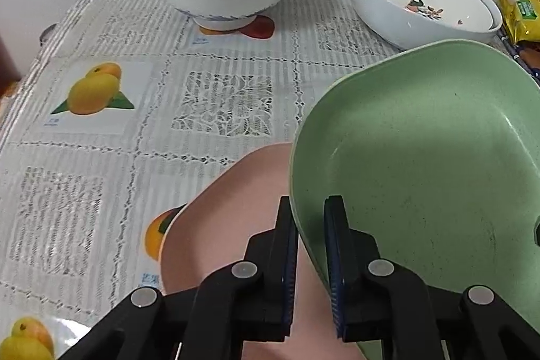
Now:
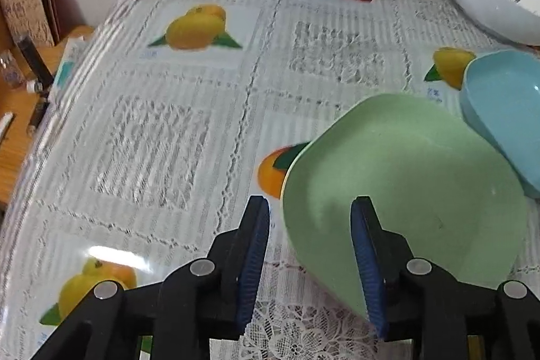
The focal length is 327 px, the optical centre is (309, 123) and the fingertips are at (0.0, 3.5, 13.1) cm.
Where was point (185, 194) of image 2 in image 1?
[83, 262]
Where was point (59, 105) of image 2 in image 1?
out of view
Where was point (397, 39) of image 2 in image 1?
[295, 77]
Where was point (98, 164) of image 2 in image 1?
[14, 234]
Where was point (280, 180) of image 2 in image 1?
[160, 244]
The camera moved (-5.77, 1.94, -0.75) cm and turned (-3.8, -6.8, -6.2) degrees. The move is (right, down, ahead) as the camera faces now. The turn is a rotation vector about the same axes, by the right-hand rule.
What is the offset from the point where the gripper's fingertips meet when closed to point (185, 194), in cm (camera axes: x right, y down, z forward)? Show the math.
Same point in image 1: (83, 262)
Lens distortion: too large to triangulate
Depth by eye ≈ 19.0 cm
Right of the camera ≈ -7.8 cm
Down from the camera ≈ 4.4 cm
From the fingertips = (right, down, depth) − fingertips = (-7.8, 4.4, 19.0) − (0.0, 3.5, 13.1) = (-7.8, 0.9, 5.9) cm
Would closing now pinch that exact spot? no
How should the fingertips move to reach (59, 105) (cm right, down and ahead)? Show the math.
Same point in image 1: out of view, so can't triangulate
Depth by eye ≈ 21.3 cm
Right of the camera ≈ -20.9 cm
Down from the camera ≈ -1.6 cm
From the fingertips = (right, down, depth) − fingertips = (-20.9, -1.6, 21.3) − (0.0, 3.5, 13.1) = (-20.9, -5.1, 8.2) cm
Would closing now pinch that exact spot? no
